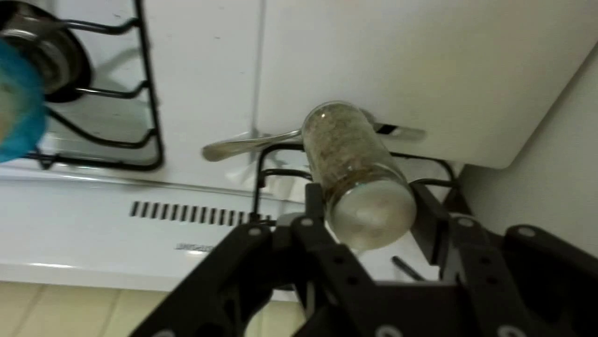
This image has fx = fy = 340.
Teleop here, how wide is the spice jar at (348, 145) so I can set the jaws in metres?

0.038 metres

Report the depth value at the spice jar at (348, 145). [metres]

0.178 metres

